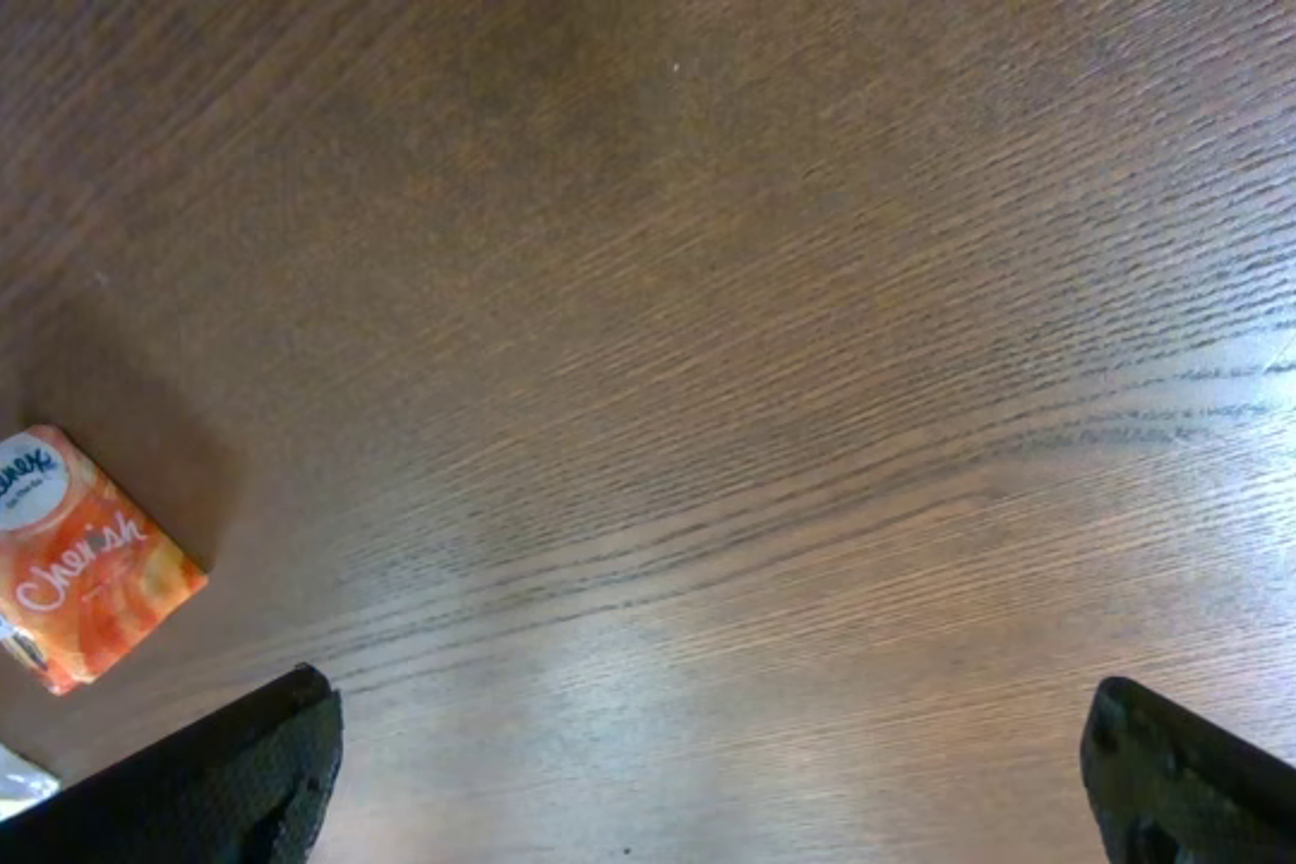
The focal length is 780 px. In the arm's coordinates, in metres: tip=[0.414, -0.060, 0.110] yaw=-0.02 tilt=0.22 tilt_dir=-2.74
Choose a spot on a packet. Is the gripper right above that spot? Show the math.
Packet: pixel (68, 572)
Spot straight below the gripper: (804, 343)
Gap right in the picture: about -0.231 m
Gap up in the picture: about -0.089 m
Picture right, in the arm's axes = (cos(yaw), sin(yaw)) = (cos(-0.02), sin(-0.02)) = (1.000, -0.020)
Picture up, in the arm's axes = (-sin(yaw), cos(yaw)) = (0.020, 1.000)
Move = gap right * picture right + gap up * picture up = -0.231 * (1.000, -0.020) + (-0.089) * (0.020, 1.000) = (-0.233, -0.084) m
Goal = tip + move = (0.414, -0.060) + (-0.233, -0.084) = (0.181, -0.144) m
Length of the move = sqrt((-0.233)^2 + (-0.084)^2) = 0.248 m
Lined up (within 0.02 m)? 0.248 >= 0.02, so no
